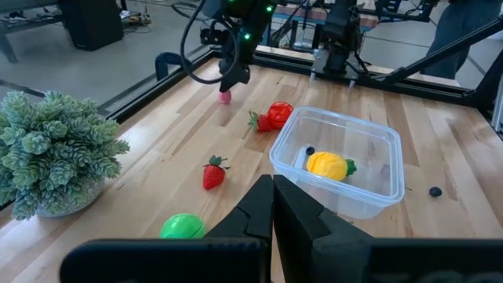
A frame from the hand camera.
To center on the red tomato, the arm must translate right.
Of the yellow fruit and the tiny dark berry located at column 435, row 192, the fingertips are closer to the yellow fruit.
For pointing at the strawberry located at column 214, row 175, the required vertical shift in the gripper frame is down.
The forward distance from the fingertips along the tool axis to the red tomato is 38.3 cm.
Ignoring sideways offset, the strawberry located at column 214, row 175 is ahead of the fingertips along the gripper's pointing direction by 23.1 cm.
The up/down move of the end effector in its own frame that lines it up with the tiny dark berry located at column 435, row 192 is 14.5 cm down.
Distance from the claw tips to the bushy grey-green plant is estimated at 25.4 cm.
